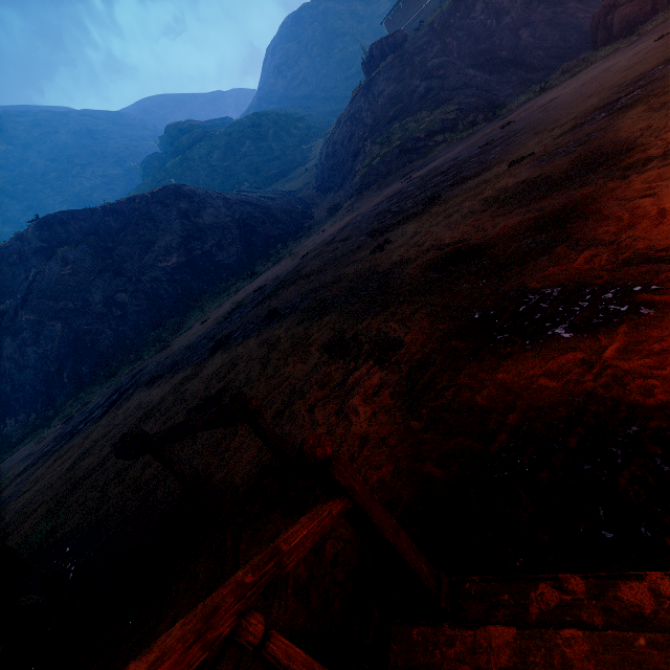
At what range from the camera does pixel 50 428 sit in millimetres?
14625

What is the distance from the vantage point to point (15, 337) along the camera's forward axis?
23.9 meters

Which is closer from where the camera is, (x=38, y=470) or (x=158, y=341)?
(x=38, y=470)

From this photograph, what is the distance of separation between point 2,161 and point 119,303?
297 feet

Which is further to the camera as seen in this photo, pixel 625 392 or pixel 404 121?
pixel 404 121

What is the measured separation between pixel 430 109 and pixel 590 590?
28.6 meters

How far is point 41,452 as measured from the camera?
38.1 feet

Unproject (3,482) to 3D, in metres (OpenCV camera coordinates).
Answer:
(-10.90, 4.84, 11.02)

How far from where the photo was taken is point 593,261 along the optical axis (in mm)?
3129

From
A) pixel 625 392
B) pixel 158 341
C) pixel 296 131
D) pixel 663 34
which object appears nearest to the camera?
pixel 625 392

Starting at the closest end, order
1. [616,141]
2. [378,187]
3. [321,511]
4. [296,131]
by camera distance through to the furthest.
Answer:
[321,511], [616,141], [378,187], [296,131]

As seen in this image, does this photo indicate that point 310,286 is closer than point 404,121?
Yes

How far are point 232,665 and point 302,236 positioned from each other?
2691 centimetres

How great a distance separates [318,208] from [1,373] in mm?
27438

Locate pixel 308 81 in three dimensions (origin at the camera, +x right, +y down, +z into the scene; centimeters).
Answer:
(-563, -5352, 7062)

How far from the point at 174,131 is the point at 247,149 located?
1650 centimetres

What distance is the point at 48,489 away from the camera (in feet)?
23.5

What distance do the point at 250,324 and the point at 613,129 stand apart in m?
8.67

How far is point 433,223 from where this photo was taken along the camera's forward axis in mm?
7465

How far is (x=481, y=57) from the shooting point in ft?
76.0

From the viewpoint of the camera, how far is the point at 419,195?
1170 centimetres

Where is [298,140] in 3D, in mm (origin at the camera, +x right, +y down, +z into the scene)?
(-6108, -32843, 56656)

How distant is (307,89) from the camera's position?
70.6 m
